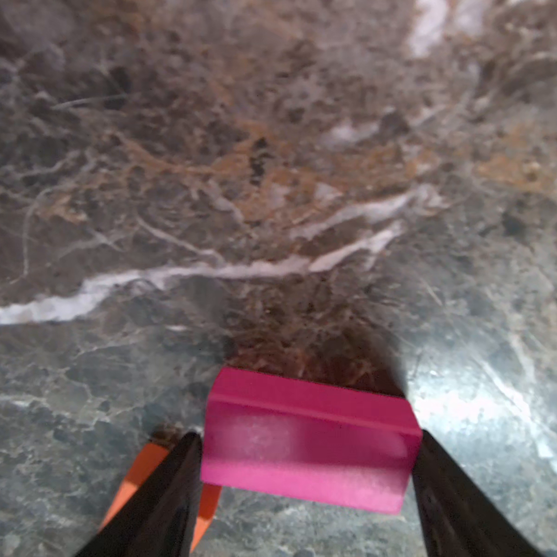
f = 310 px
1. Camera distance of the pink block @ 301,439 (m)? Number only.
0.087
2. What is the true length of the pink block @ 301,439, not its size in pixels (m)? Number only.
0.059
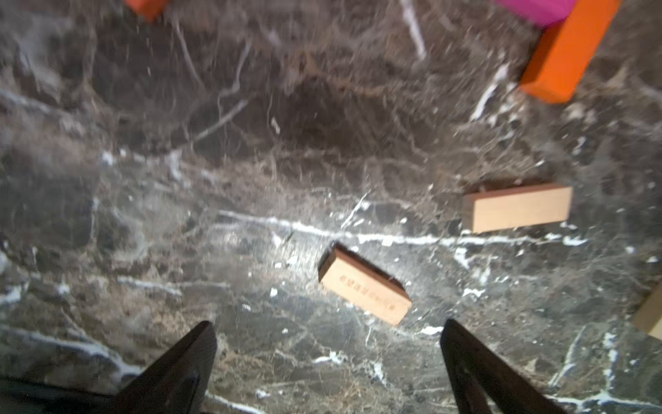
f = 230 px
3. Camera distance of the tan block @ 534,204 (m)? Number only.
0.173
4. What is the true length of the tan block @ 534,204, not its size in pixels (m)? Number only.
0.079
